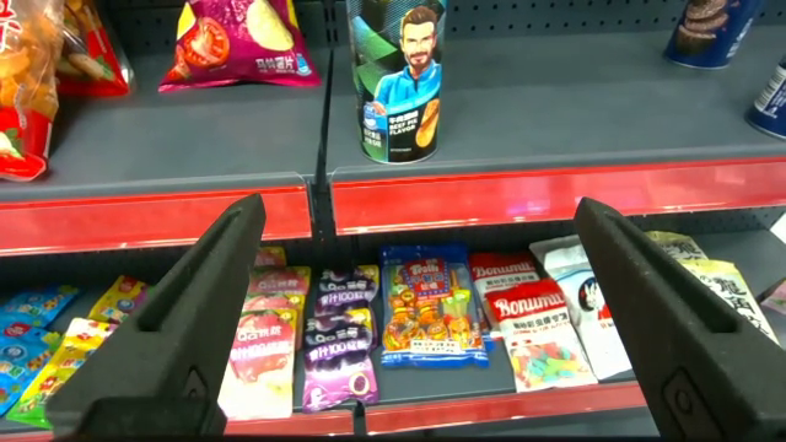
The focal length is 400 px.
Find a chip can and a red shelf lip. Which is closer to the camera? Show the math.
Chip can: at (397, 26), depth ≈ 24.0 cm
Red shelf lip: at (391, 204), depth ≈ 29.9 cm
Depths: 24.0 < 29.9
Answer: chip can
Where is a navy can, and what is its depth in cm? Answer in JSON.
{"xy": [716, 20], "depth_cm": 41.0}
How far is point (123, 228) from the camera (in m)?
0.30
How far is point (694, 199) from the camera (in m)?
0.31
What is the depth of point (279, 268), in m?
0.75
